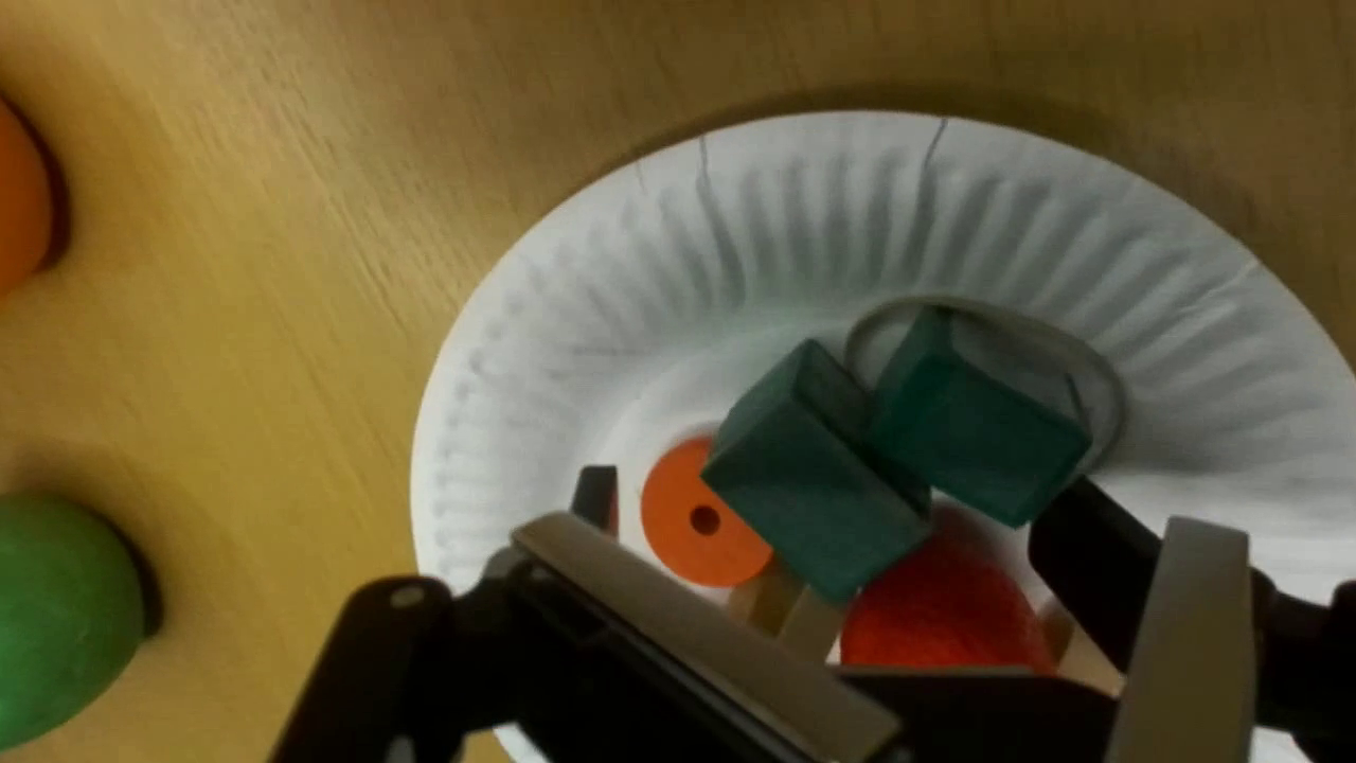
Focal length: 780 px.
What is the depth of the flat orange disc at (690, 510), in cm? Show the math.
Actual size ≈ 3.8 cm
Edges: (661, 456), (731, 587)
Apparent size = √((731 - 661)² + (587 - 456)²) = 149 px
Distance = focal length × actual size / apparent size = 780 × 3.8 / 149 = 19.9 cm
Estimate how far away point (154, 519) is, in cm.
27.4
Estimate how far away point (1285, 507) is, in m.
0.158
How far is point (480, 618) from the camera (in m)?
0.109
